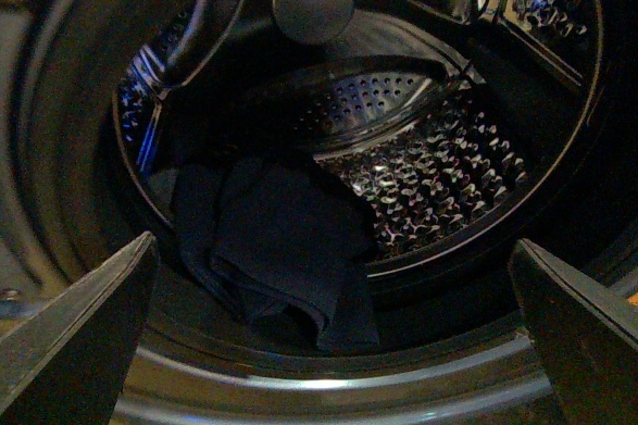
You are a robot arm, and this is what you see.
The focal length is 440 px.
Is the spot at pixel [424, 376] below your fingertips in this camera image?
Yes.
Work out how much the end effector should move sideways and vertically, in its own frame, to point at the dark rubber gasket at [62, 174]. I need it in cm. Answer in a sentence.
The gripper should go 12 centimetres to the left and 3 centimetres down.
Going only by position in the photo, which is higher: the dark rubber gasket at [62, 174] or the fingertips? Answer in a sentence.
In the photo, the dark rubber gasket at [62, 174] appears higher than the fingertips.
